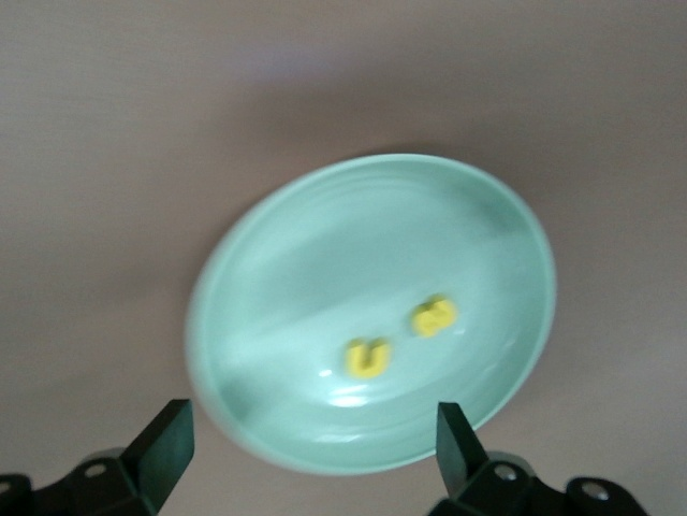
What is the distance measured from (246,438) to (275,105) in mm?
181

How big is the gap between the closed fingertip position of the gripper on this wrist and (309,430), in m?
0.110

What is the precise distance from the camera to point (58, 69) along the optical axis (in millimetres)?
172

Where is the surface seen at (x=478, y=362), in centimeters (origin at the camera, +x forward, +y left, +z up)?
(26.7, -8.5, -6.6)

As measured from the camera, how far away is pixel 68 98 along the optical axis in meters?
0.176

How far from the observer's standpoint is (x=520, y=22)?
0.659 feet

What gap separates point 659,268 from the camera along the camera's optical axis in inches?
11.07

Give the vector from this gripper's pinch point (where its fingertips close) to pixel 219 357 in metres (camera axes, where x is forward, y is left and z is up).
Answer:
(0.055, 0.056, 0.008)

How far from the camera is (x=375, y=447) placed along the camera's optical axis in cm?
27.2

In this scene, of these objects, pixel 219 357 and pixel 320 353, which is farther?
pixel 320 353

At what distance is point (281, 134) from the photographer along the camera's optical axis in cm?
20.0

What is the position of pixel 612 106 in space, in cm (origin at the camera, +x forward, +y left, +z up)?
(22.8, -14.8, 8.5)

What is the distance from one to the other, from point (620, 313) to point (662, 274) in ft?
0.124

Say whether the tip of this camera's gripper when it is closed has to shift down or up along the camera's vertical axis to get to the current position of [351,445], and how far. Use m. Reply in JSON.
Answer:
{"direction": "down", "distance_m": 0.061}

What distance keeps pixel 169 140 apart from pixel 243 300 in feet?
0.282

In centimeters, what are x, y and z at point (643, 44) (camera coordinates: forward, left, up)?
(21.8, -15.7, 11.4)

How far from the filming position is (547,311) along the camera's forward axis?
23.8 cm

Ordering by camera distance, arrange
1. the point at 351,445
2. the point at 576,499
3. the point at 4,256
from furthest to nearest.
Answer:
the point at 351,445
the point at 4,256
the point at 576,499

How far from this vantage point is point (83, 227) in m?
0.198

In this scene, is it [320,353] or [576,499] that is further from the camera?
[320,353]

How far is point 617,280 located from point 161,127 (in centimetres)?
29.2

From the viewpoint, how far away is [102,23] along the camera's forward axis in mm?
169

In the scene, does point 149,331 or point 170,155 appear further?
point 149,331

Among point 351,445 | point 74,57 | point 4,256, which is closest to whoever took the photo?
point 74,57

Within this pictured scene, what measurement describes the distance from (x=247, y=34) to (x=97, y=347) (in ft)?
0.583

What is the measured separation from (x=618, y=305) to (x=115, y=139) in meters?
0.323

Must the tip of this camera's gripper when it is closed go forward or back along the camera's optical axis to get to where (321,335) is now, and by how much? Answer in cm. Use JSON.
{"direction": "forward", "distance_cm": 7.8}
